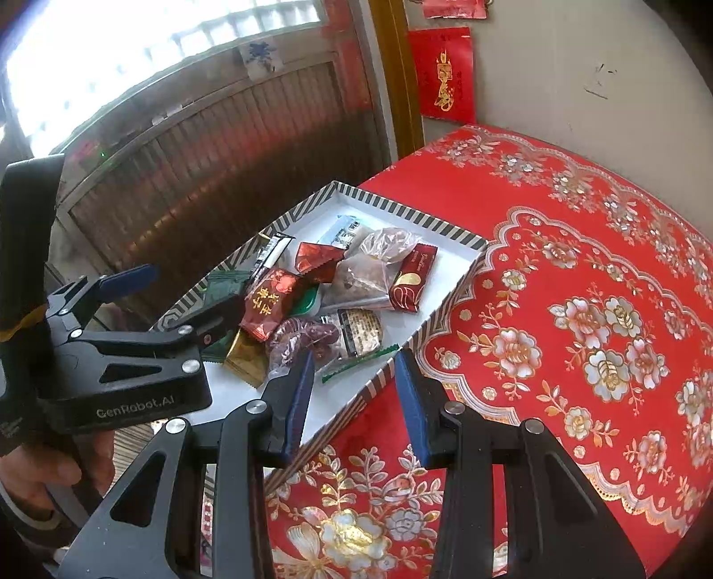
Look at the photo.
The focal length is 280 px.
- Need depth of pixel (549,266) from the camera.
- 0.246 m
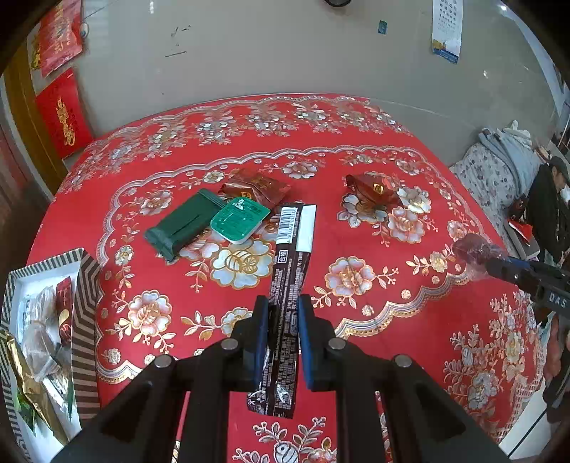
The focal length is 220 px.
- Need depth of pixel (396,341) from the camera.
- 0.168 m
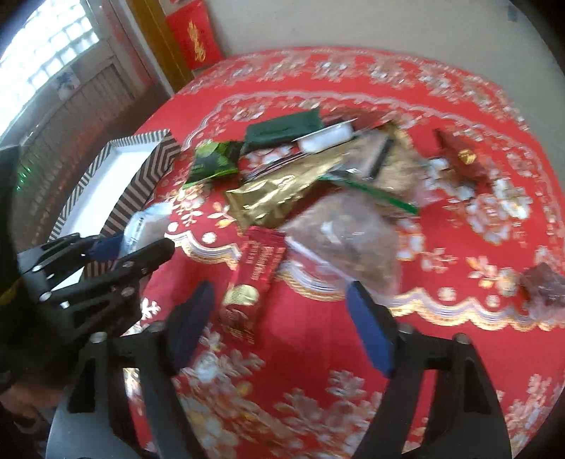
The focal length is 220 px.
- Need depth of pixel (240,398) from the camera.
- 0.118 m
